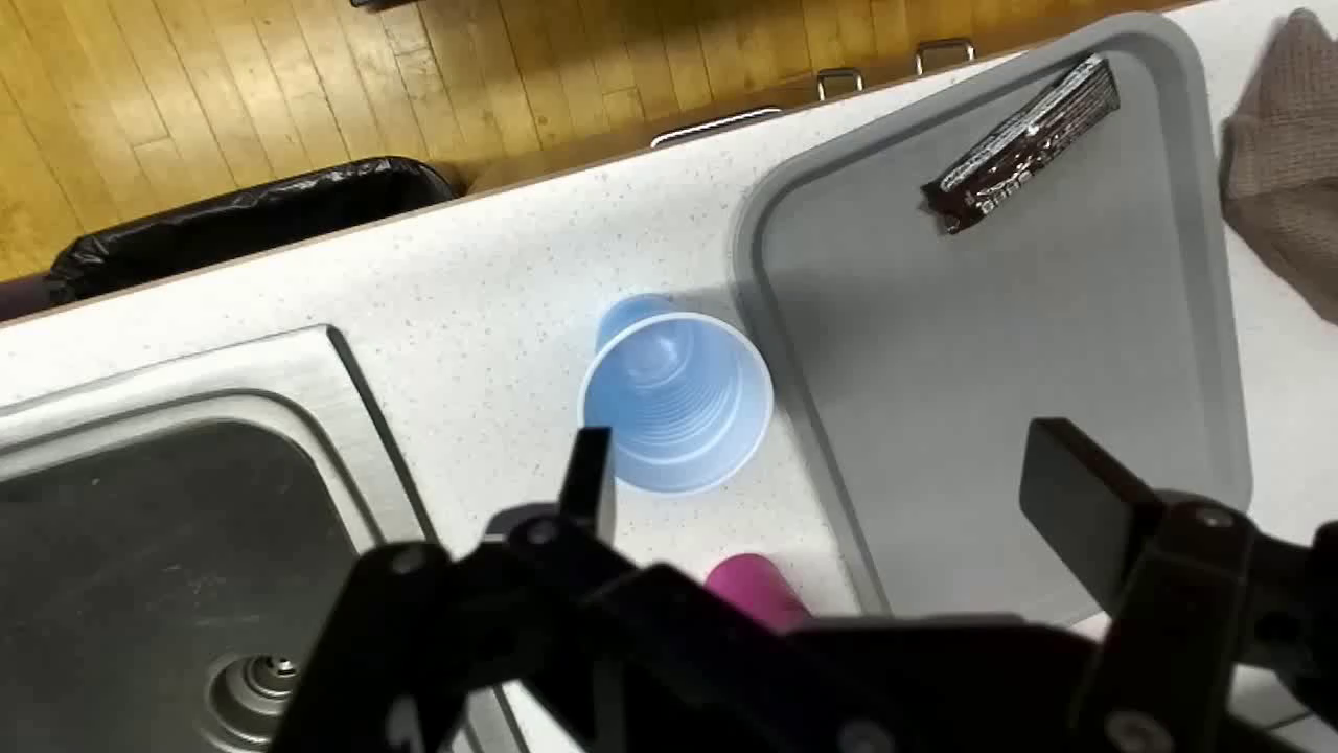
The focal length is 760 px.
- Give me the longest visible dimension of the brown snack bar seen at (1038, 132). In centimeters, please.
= 12.3
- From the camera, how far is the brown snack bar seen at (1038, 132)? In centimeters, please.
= 43.8
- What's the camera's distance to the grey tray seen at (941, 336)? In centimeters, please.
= 49.8
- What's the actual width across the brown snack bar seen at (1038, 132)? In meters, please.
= 0.035
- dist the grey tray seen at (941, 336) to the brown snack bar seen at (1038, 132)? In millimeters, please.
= 134
